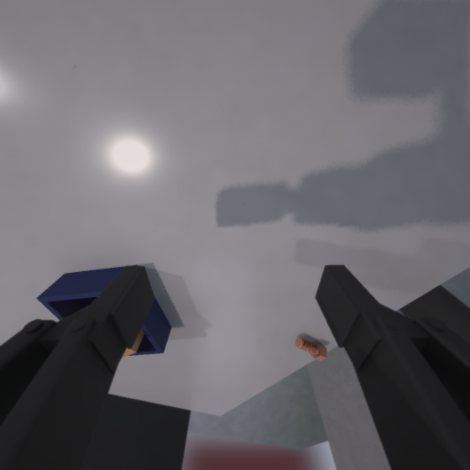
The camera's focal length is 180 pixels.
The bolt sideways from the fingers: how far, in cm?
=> right 10.1 cm
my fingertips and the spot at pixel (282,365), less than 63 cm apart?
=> yes
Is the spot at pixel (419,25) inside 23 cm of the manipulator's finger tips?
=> yes
